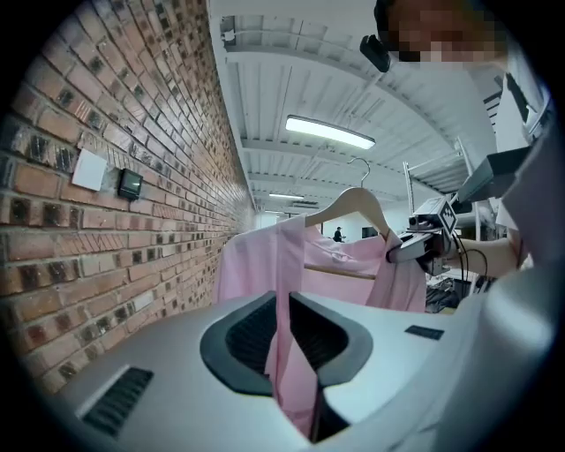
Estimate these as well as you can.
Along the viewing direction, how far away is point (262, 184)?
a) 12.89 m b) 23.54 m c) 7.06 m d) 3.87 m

d) 3.87 m

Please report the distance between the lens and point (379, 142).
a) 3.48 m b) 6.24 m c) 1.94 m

c) 1.94 m

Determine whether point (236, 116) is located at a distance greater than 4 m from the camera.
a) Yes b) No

b) No

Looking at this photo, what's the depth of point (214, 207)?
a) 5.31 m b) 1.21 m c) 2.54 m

b) 1.21 m

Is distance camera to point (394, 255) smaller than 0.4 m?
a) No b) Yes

b) Yes

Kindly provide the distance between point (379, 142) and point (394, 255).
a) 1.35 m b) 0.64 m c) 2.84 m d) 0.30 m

c) 2.84 m

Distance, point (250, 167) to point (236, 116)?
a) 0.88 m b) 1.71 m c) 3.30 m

b) 1.71 m

